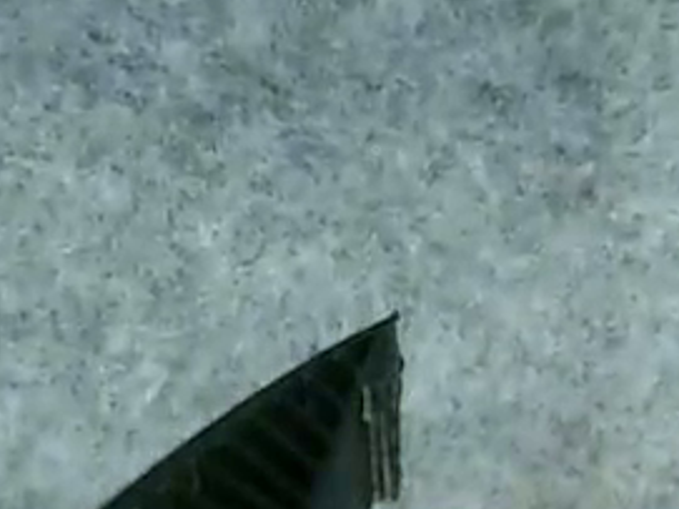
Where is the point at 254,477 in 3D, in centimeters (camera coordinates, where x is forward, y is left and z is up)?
(10.8, 0.8, -2.1)

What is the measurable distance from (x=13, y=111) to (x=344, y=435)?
59mm

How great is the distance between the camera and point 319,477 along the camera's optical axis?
4.30 inches

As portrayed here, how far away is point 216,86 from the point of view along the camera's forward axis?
5.48 inches

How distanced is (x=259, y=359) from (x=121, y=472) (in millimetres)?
24

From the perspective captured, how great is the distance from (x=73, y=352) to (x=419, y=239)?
1.82 inches

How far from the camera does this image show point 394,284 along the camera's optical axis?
14.4 cm

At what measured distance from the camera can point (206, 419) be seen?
150mm

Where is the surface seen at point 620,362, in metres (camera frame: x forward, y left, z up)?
(0.145, -0.036, -0.014)

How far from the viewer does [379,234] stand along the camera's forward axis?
0.142 metres

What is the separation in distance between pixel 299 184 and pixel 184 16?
2.5 centimetres

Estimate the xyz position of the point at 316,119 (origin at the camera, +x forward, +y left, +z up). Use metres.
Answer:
(0.139, 0.003, 0.017)

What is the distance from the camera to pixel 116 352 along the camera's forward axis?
0.148 meters

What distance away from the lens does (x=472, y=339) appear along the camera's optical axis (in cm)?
14.5

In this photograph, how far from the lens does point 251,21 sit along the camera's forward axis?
0.449ft

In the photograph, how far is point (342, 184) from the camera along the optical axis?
141mm

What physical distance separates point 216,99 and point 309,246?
22mm
